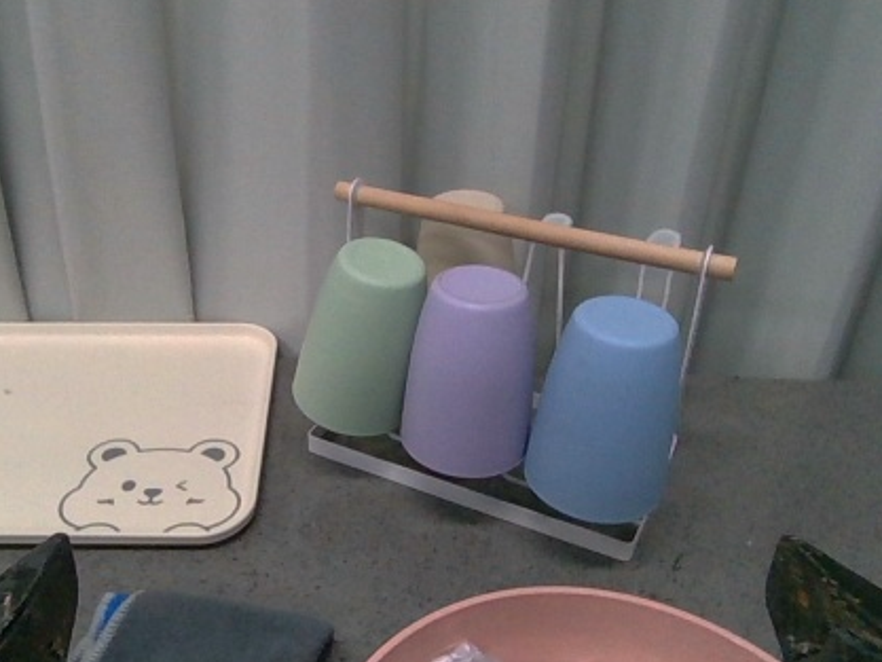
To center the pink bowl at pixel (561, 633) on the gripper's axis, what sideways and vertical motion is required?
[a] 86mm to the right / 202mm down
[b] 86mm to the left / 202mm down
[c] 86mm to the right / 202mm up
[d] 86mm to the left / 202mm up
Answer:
a
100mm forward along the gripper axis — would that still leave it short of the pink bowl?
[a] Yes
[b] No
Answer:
a
